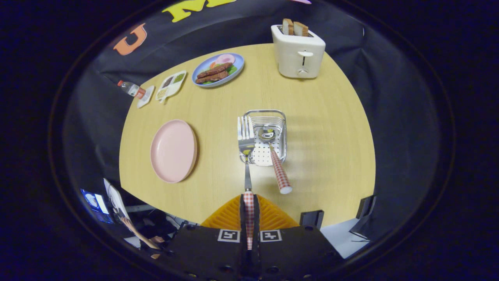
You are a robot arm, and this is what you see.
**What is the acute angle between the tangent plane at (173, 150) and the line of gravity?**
approx. 88 degrees

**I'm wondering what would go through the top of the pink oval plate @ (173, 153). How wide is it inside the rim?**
approx. 7.7 inches

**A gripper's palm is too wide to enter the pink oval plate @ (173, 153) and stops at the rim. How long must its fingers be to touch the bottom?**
approx. 0.9 inches

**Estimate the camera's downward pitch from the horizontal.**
approx. 73 degrees

